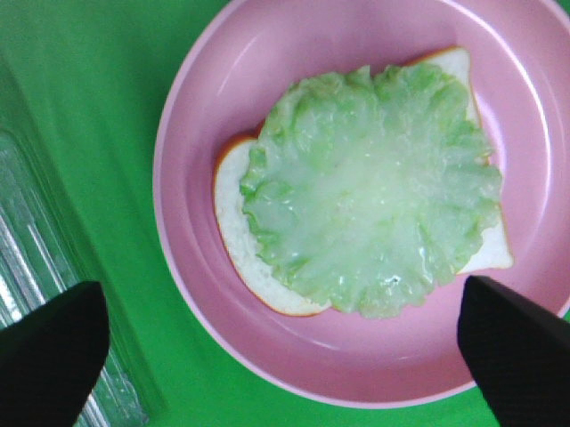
Query: Point 549,325 and point 20,235: which of them is farther from the lens?
Result: Point 20,235.
Query: Report the depth value at point 109,221.
Result: ~228 mm.
Query: Estimate depth: point 514,60.
Result: ~208 mm.
Query: i need the depth for point 45,48
Result: ~211 mm.
